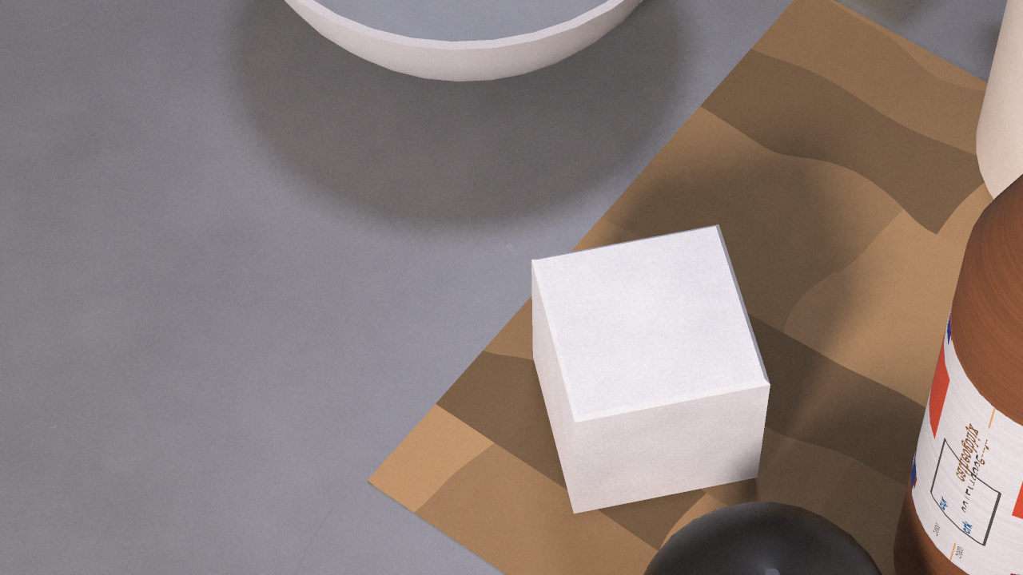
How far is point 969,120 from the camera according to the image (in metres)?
0.741

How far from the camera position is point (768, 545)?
0.589 m

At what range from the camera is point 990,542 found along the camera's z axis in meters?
0.596

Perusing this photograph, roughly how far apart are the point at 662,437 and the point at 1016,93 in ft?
0.474

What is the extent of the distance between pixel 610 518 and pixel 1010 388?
156mm

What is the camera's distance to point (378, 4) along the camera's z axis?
76.5cm

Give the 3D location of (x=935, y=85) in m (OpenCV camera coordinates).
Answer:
(0.129, -0.062, 0.749)

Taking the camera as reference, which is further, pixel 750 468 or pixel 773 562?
pixel 750 468

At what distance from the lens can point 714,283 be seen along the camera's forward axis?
25.52 inches

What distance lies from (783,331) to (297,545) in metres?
0.152

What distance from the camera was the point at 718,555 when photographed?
591 millimetres

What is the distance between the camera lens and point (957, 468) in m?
0.584

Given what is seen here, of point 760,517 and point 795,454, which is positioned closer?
point 760,517

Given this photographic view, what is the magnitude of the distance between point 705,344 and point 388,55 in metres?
0.136

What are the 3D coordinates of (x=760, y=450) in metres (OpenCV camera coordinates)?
(0.067, 0.044, 0.661)

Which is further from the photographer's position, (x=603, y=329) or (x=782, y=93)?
(x=782, y=93)

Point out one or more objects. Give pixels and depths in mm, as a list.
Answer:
- block (648, 368): 634 mm

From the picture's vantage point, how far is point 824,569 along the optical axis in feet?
1.928
